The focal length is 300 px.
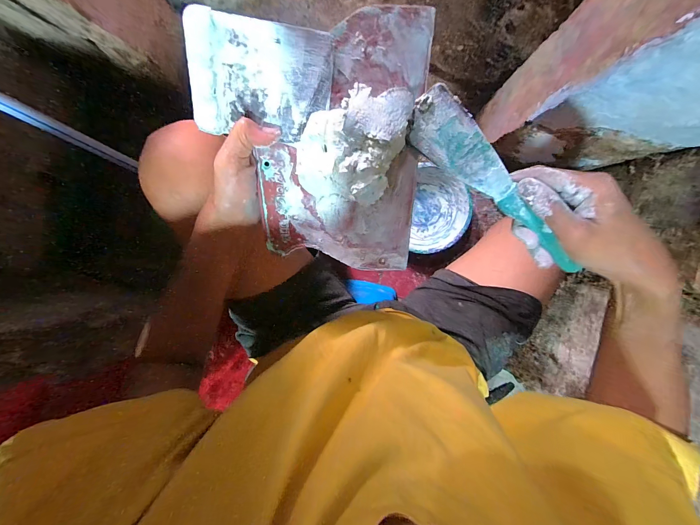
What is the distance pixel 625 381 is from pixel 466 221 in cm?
45.8

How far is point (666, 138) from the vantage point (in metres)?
0.37

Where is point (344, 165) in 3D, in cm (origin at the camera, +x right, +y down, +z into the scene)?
(-0.5, -7.9, 24.3)

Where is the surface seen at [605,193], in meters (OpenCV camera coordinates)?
(0.188, -0.051, 0.220)

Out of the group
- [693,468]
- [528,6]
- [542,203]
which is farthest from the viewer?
[528,6]

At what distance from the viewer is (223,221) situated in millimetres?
272

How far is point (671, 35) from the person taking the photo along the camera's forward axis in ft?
0.78

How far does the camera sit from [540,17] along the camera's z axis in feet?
2.35

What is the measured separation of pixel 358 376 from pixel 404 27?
0.30 meters

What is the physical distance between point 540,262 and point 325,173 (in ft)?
0.67

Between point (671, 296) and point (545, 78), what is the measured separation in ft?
1.12

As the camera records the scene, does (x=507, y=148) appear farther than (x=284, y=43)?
Yes

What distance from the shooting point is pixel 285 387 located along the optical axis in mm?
282

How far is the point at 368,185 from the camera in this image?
252 mm

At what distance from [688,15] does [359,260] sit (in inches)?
12.50

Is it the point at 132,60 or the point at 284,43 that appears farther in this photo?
the point at 132,60

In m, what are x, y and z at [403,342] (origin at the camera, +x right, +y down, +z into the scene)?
(0.073, 0.108, 0.403)

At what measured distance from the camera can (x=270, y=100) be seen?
0.766 feet

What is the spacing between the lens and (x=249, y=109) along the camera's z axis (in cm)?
23.6

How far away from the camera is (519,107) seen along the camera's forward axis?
0.49 m

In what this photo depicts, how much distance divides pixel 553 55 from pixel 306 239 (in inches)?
16.45

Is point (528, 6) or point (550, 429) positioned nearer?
point (550, 429)

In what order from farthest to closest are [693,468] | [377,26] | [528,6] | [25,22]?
[528,6]
[25,22]
[693,468]
[377,26]
